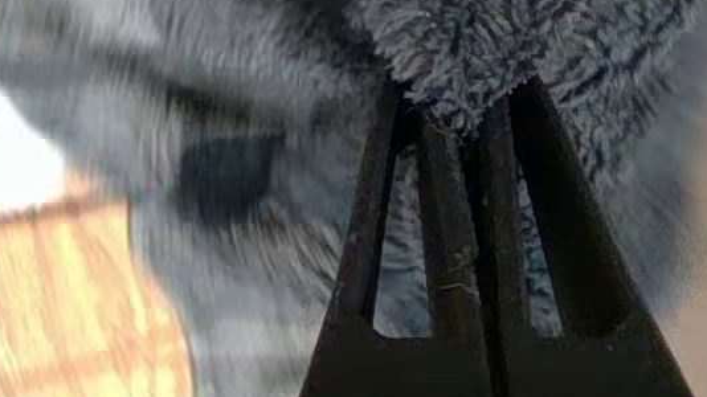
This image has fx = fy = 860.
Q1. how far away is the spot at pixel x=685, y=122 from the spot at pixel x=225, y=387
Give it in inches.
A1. ~5.1in

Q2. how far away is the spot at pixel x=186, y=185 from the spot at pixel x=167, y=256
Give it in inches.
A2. ~0.9in

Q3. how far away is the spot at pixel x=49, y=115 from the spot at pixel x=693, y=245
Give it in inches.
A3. ~6.1in

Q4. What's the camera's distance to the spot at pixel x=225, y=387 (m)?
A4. ~0.228m

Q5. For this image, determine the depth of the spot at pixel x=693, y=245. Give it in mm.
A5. ~208mm

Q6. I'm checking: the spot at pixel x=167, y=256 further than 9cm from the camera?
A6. yes

